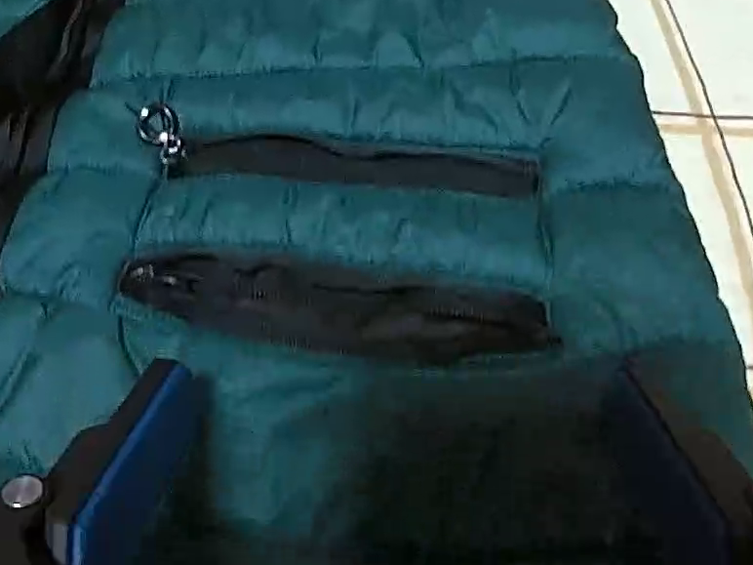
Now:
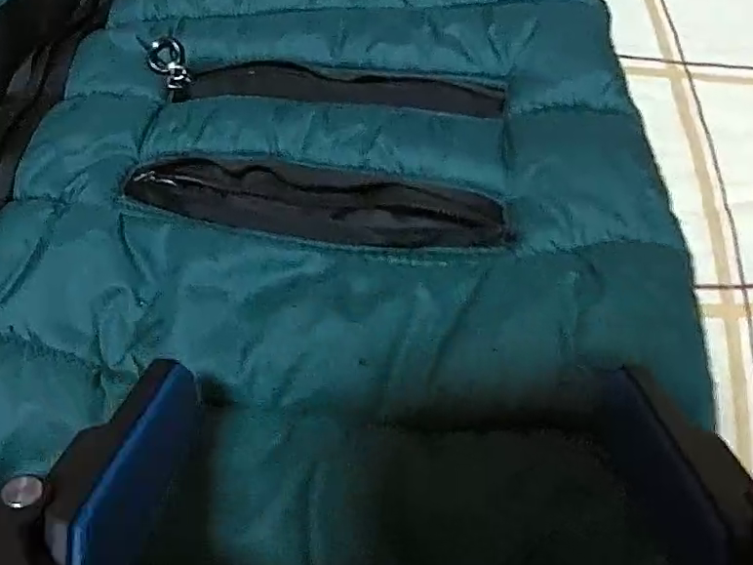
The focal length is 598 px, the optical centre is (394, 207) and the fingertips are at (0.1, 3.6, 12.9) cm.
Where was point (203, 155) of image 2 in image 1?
[207, 249]
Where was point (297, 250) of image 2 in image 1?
[323, 367]
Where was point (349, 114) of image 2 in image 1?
[369, 199]
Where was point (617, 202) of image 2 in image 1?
[667, 296]
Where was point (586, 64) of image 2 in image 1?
[623, 134]
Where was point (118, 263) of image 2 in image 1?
[120, 377]
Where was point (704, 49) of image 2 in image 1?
[732, 99]
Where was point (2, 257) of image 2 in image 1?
out of view
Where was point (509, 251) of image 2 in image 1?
[554, 355]
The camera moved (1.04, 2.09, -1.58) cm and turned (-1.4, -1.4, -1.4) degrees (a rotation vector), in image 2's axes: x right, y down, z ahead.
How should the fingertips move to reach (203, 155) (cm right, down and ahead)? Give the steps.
In image 1: (207, 249)
Lens distortion: small
Without the rotation = (207, 249) rotated by (1.4, 1.4, 1.4) degrees = (222, 230)
Disparity in y = 230 - 155 = 75 px
Pixels from centre = 230 - 207 = 23 px
Depth = (focal length × move down - pixels from centre × move ahead) / disparity = (598 × 2.09 - 23 × (-1.58)) / 75 = (1249.82 - (-36.34)) / 75 = 1286.16 / 75 = 17.1 cm
Right of the camera ≈ -5.7 cm
Down from the camera ≈ -1.6 cm
From the fingertips = (right, down, depth) - fingertips = (-5.7, -1.6, 17.1) - (0.1, 3.6, 12.9) = (-5.8, -5.2, 4.2) cm
Between the fingers? no
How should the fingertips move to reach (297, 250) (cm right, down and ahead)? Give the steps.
In image 1: (323, 367)
Lens distortion: small
Without the rotation = (323, 367) rotated by (1.4, 1.4, 1.4) degrees = (334, 349)
Disparity in y = 349 - 250 = 99 px
Pixels from centre = 349 - 207 = 142 px
Depth = (focal length × move down - pixels from centre × move ahead) / disparity = (598 × 2.09 - 142 × (-1.58)) / 99 = (1249.82 - (-224.36)) / 99 = 1474.18 / 99 = 14.9 cm
Right of the camera = (x - centre x) × depth / focal length = (297 - 394) × 14.9 / 598 = -2.4 cm
Down from the camera = (y - centre y) × depth / focal length = (250 - 207) × 14.9 / 598 = 1.1 cm
From the fingertips = (right, down, depth) - fingertips = (-2.4, 1.1, 14.9) - (0.1, 3.6, 12.9) = (-2.5, -2.5, 2.0) cm
Between the fingers? no
